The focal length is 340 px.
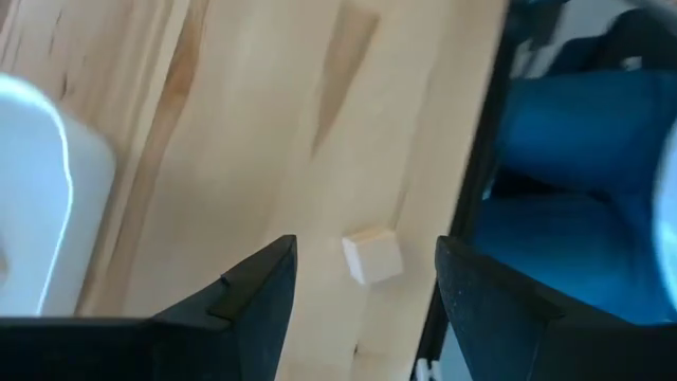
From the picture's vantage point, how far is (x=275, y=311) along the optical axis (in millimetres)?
80

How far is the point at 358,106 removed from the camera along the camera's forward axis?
0.257 m

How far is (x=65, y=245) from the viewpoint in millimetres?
196

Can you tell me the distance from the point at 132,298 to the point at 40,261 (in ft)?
0.182

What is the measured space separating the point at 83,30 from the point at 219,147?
0.344 ft

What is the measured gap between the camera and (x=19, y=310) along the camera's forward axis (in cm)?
20.1

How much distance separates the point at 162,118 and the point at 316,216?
0.122 metres

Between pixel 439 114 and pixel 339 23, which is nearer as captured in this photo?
pixel 339 23

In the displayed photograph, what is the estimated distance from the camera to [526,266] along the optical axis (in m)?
0.312

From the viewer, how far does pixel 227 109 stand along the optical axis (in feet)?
0.760

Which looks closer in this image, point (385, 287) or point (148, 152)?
point (148, 152)

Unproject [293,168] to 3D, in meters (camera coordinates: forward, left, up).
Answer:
(0.245, 0.034, 0.018)

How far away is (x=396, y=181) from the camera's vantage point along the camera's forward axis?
0.878 feet

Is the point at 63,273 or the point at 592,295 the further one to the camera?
the point at 592,295

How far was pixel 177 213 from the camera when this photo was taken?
0.738ft

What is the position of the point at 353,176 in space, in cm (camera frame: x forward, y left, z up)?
(25.8, -1.0, 1.3)

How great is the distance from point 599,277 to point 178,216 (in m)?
0.376
